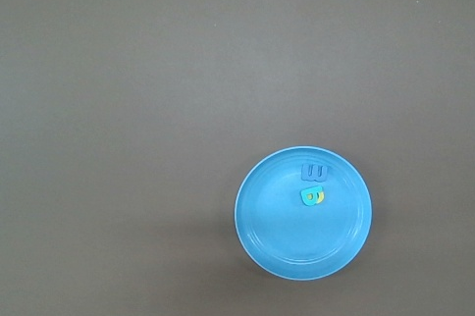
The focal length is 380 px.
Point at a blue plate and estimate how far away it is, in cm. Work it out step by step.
Position in the image: (300, 234)
Endpoints: (235, 212), (371, 212)
Size in the image = 371 − 235 = 136 px
True size ≈ 19.7 cm
Depth = focal length × true size / size in the image = 380 × 19.7 / 136 = 55.0 cm
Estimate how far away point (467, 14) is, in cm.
53.1
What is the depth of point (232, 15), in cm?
53.2
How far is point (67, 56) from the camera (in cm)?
54.1
